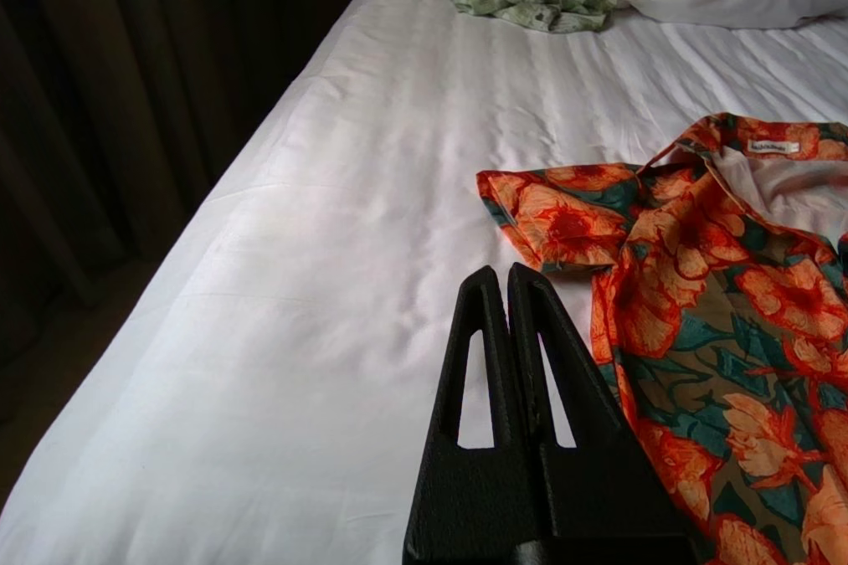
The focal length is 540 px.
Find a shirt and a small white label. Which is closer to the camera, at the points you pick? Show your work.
Shirt: at (787, 258), depth ≈ 49.7 cm
Small white label: at (787, 147), depth ≈ 64.6 cm
Depths: 49.7 < 64.6
Closer: shirt
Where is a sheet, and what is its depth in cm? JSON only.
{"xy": [218, 478], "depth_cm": 26.9}
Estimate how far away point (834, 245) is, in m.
0.505
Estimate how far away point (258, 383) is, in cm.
31.4
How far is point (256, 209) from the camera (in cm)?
44.7
